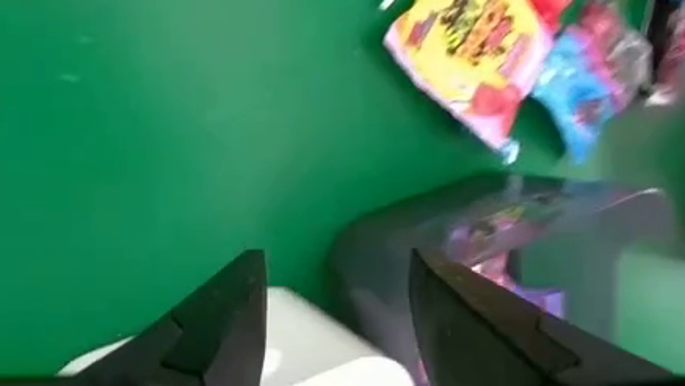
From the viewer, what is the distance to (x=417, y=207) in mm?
251

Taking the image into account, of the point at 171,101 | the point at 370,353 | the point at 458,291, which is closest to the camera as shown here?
the point at 458,291

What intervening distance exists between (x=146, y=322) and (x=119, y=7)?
13.0cm

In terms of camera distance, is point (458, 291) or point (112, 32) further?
point (112, 32)

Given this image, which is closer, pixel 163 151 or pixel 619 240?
pixel 163 151

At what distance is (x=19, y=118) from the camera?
175 mm

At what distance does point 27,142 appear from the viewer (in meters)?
0.18

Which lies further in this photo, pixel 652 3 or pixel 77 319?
pixel 652 3

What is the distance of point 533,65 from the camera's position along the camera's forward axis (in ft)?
0.85

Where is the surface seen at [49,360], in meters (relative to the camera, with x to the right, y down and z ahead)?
(-0.121, 0.069, 0.199)

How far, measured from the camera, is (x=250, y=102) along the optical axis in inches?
8.48

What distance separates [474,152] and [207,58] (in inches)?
5.89

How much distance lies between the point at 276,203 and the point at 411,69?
3.38 inches

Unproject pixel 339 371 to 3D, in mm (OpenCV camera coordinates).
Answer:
(-2, 59, 171)

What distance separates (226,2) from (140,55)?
0.04m

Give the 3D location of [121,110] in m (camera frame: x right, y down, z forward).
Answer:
(-0.086, -0.032, 0.191)

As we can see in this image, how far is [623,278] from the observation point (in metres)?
0.37

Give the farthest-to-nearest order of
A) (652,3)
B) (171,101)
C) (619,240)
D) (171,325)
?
1. (652,3)
2. (619,240)
3. (171,101)
4. (171,325)

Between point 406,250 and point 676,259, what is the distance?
0.29 m

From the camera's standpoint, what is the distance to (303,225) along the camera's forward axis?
0.792 feet

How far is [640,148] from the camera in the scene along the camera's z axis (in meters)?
0.35

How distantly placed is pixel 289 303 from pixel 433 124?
0.376ft

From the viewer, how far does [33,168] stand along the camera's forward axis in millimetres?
181
